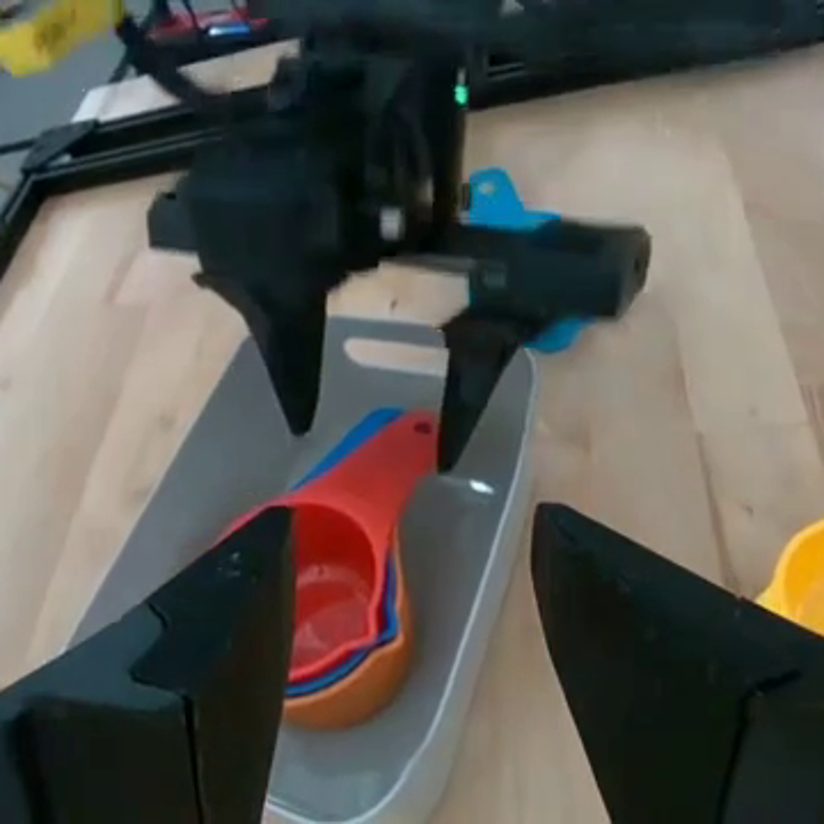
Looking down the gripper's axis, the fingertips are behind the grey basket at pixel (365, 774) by 12.9 cm.
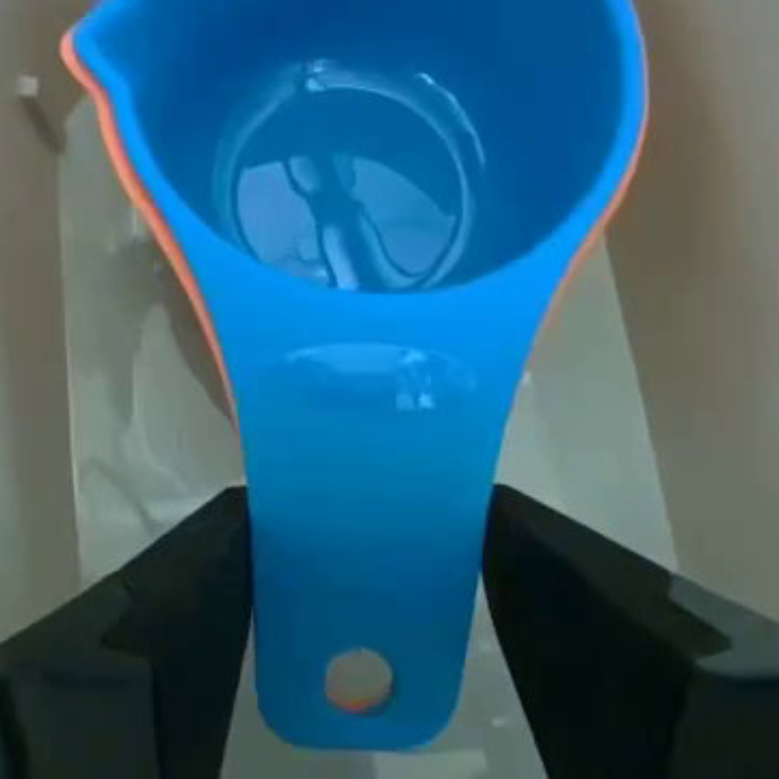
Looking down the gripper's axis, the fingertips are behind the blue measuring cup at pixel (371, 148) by 3.0 cm.
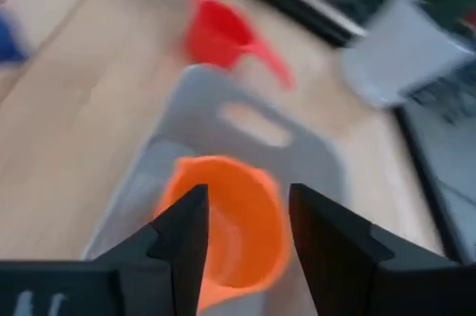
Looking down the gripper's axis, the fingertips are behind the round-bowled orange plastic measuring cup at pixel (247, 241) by 8.6 cm.
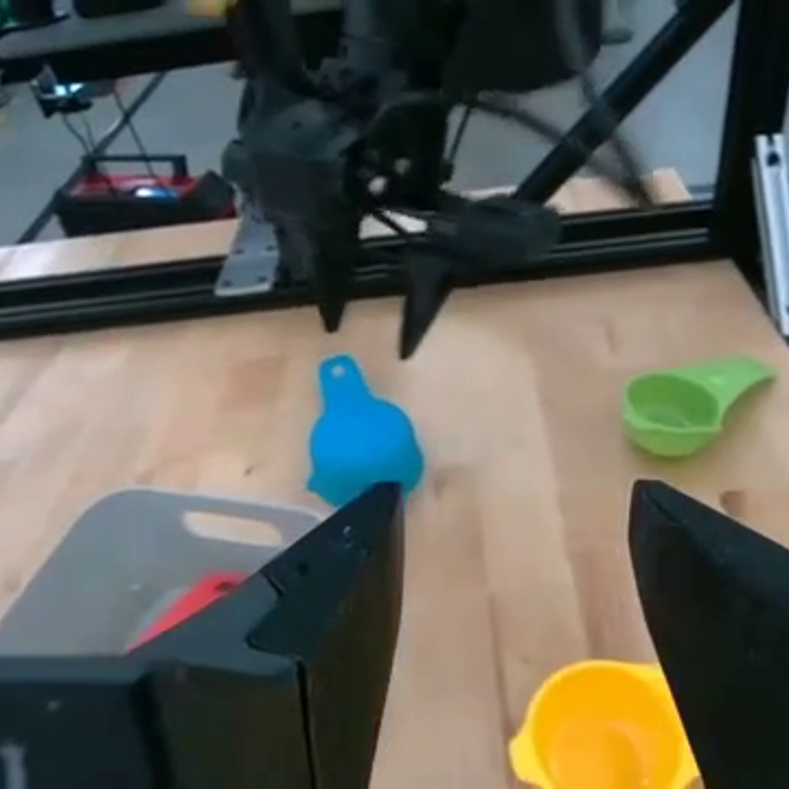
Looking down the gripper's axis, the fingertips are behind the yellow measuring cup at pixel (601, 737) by 14.8 cm.
